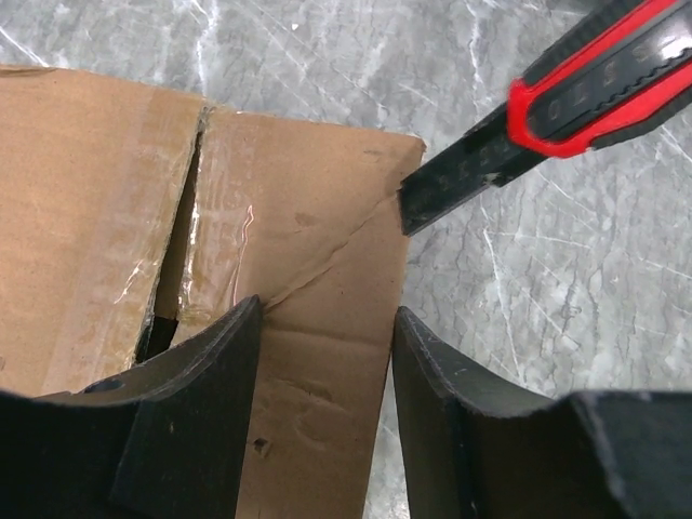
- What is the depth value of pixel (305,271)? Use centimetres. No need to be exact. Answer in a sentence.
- Its depth is about 15 centimeters.
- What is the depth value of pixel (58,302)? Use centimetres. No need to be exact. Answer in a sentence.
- Its depth is about 14 centimeters.
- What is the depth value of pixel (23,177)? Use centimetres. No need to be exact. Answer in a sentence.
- Its depth is about 15 centimeters.
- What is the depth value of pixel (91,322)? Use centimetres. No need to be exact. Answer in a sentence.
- Its depth is about 14 centimeters.
